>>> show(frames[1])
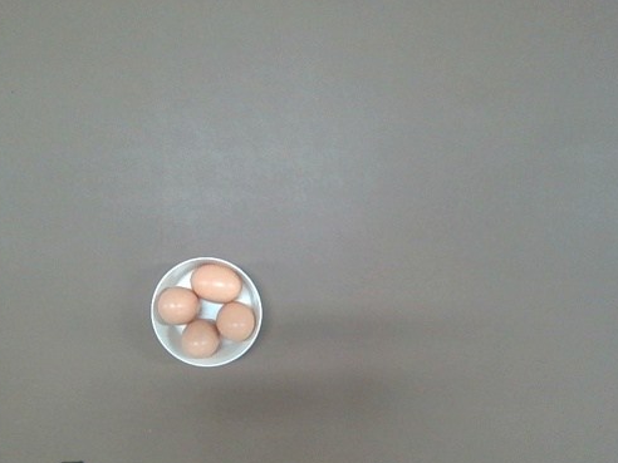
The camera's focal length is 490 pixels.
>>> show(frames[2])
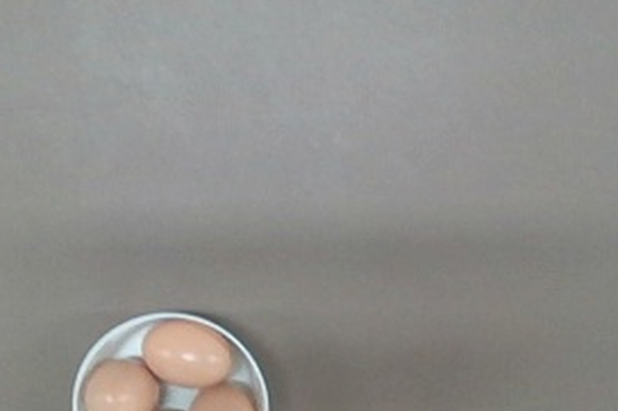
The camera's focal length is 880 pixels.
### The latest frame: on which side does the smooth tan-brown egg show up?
left

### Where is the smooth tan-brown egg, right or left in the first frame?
left

